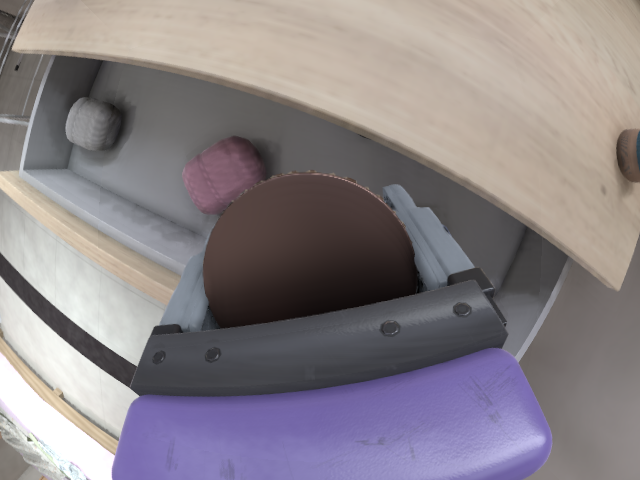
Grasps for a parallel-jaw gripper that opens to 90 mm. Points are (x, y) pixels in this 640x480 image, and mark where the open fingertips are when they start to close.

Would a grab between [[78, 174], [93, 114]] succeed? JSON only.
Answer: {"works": false, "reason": "finger_hits_object"}

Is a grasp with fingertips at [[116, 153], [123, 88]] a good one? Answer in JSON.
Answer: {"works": false, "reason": "slips"}

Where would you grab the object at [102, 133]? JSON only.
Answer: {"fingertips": [[83, 150], [109, 96]]}

